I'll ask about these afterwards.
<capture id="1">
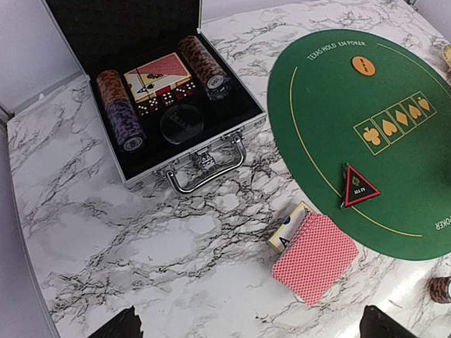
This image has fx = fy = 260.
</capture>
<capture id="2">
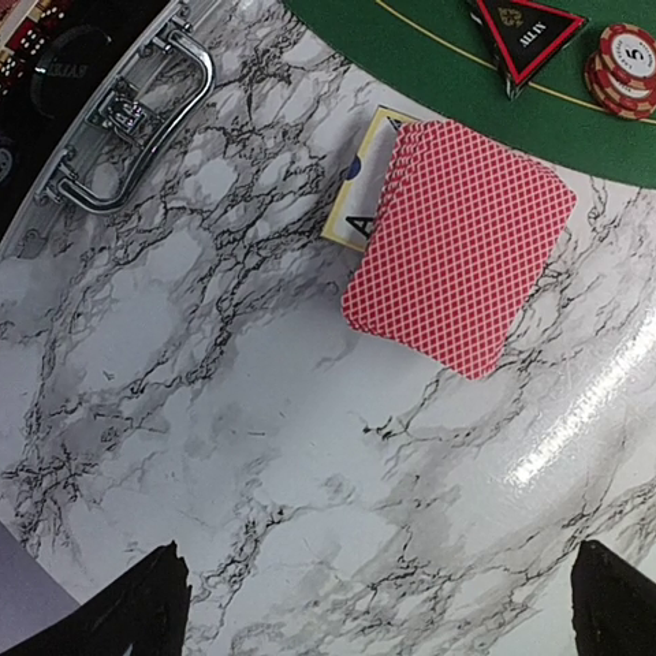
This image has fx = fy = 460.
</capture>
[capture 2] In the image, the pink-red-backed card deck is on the right.
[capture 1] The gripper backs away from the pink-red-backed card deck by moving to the left.
